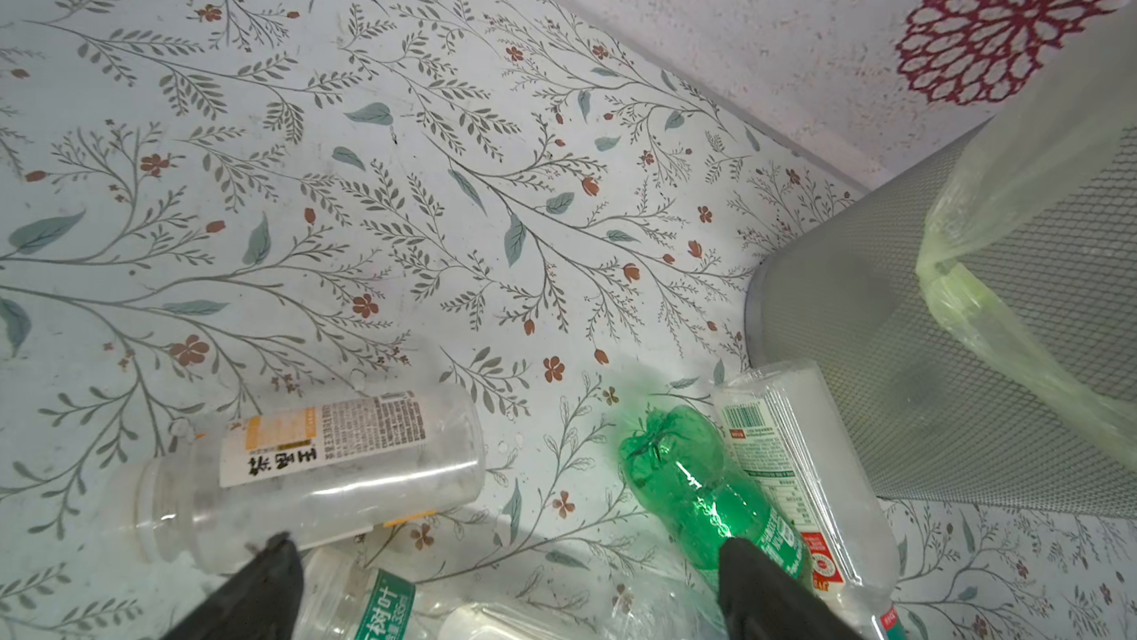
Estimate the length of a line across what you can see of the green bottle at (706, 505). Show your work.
Actual span ≈ 5.5 cm
Opposite edges: (670, 533), (747, 474)
Span in the image = √((747 − 670)² + (533 − 474)²) = 97 px
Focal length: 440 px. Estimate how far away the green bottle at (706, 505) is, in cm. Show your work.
Distance = focal length × actual span ÷ span in the image = 440 × 5.5 ÷ 97 = 24.9 cm
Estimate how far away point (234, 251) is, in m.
0.253
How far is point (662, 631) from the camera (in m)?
0.244
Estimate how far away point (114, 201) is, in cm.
24.0
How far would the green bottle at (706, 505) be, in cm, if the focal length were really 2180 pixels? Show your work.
Distance = focal length × actual span ÷ span in the image = 2180 × 5.5 ÷ 97 = 123.6 cm
